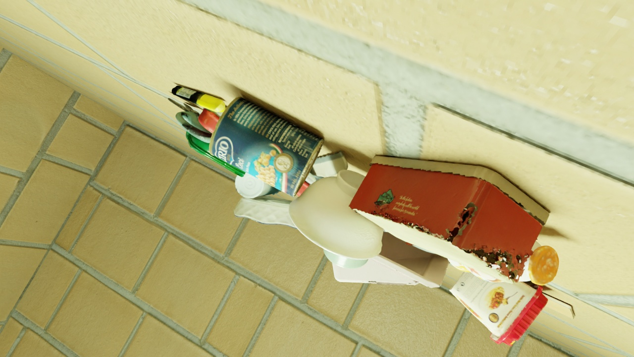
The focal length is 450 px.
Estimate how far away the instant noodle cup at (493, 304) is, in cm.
77.0
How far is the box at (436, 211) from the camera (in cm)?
41.1
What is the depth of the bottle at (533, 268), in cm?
44.4
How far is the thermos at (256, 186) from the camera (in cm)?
105.9
